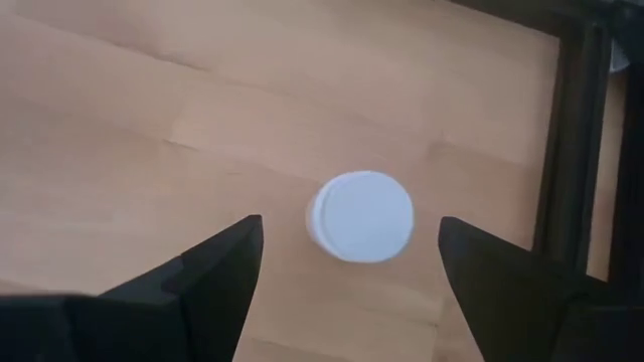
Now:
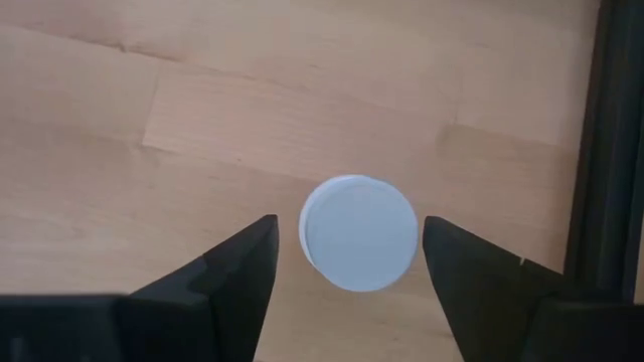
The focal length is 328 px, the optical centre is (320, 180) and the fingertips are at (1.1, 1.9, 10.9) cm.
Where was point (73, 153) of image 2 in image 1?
[108, 145]
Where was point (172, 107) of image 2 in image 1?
[198, 110]
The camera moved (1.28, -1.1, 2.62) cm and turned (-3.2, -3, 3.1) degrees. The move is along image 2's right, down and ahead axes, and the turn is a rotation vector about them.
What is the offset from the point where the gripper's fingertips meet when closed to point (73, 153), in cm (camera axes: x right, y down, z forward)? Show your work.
Match in image 1: (108, 145)
Lens distortion: small
With the camera's turn undone = (108, 145) rotated by (3.2, 3, -3.1) degrees = (128, 139)
Disparity in x = 128 - 73 = 55 px
Pixels from centre = 128 - 320 = -192 px
Depth = (focal length × move right - pixels from centre × move ahead) / disparity = (328 × 1.28 - (-192) × 2.62) / 55 = (419.84 - (-503.04)) / 55 = 922.88 / 55 = 16.8 cm
Right of the camera = (x - centre x) × depth / focal length = (73 - 320) × 16.8 / 328 = -12.7 cm
Down from the camera = (y - centre y) × depth / focal length = (153 - 180) × 16.8 / 328 = -1.4 cm
From the fingertips = (right, down, depth) - fingertips = (-12.7, -1.4, 16.8) - (1.1, 1.9, 10.9) = (-13.8, -3.3, 5.9) cm
Between the fingers? no
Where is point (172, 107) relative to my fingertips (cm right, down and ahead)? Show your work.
Match in image 1: (198, 110)
Lens distortion: small
With the camera's turn undone = (198, 110) rotated by (3.2, 3, -3.1) degrees = (212, 98)
Disparity in x = 212 - 172 = 40 px
Pixels from centre = 212 - 320 = -108 px
Depth = (focal length × move right - pixels from centre × move ahead) / disparity = (328 × 1.28 - (-108) × 2.62) / 40 = (419.84 - (-282.96)) / 40 = 702.8 / 40 = 17.6 cm
Right of the camera = (x - centre x) × depth / focal length = (172 - 320) × 17.6 / 328 = -7.9 cm
Down from the camera = (y - centre y) × depth / focal length = (107 - 180) × 17.6 / 328 = -3.9 cm
From the fingertips = (right, down, depth) - fingertips = (-7.9, -3.9, 17.6) - (1.1, 1.9, 10.9) = (-9.0, -5.8, 6.7) cm
Between the fingers? no
